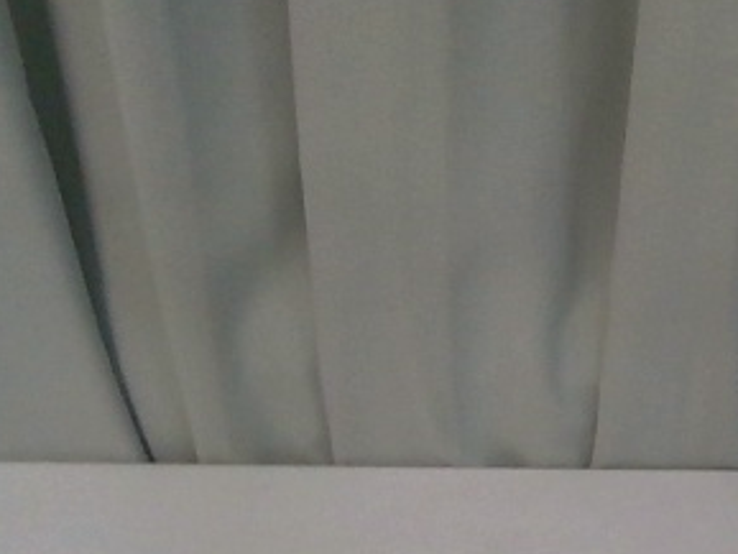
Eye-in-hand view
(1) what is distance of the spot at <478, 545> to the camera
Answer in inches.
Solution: 19.3
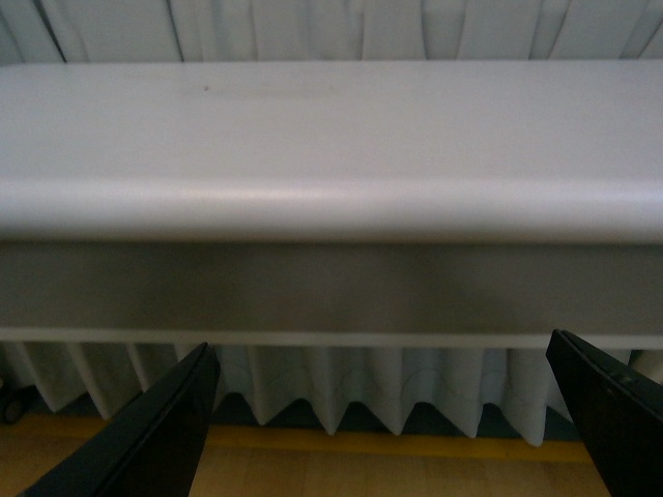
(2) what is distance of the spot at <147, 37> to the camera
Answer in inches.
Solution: 20.5
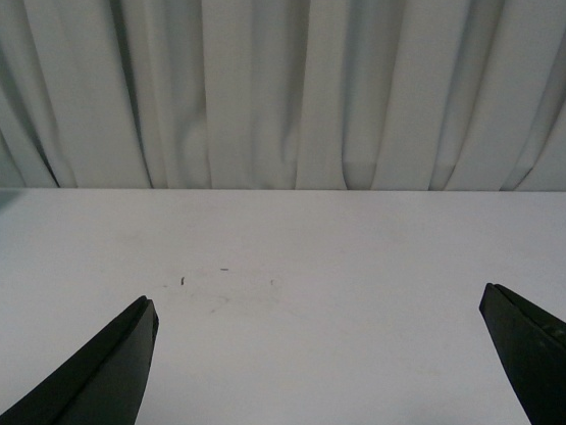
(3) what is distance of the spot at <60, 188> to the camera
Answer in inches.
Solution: 27.7
